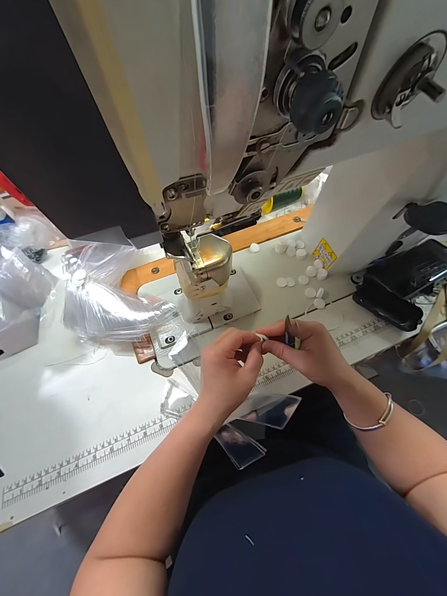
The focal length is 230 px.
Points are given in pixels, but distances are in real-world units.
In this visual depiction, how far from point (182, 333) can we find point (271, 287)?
0.641ft

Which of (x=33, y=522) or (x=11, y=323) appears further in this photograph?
(x=33, y=522)

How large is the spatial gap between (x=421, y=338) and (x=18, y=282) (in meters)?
0.761

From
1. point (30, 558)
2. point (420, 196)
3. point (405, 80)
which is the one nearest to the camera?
point (405, 80)

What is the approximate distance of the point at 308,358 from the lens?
291 millimetres

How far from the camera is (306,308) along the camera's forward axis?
1.478 feet

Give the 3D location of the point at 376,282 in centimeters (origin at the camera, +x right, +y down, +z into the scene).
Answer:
(29.9, -3.0, 45.4)

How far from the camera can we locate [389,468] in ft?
1.016

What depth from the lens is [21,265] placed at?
1.491ft

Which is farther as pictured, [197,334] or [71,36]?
[197,334]

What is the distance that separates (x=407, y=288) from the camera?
0.546m

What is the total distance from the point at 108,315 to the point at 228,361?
22.9cm

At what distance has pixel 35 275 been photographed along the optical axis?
474mm

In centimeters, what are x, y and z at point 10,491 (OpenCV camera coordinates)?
(-30.0, 27.3, 32.8)

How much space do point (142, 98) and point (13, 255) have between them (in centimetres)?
50.3

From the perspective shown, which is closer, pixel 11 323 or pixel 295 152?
pixel 295 152

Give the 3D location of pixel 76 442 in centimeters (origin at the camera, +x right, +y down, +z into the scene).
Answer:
(-22.5, 22.2, 35.6)

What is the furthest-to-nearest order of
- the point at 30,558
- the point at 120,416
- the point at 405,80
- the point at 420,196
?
the point at 30,558
the point at 120,416
the point at 420,196
the point at 405,80

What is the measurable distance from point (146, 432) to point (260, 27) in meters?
0.435

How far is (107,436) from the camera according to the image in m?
0.359

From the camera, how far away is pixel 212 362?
0.283 metres

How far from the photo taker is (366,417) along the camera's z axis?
298mm

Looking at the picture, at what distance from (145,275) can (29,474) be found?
356mm
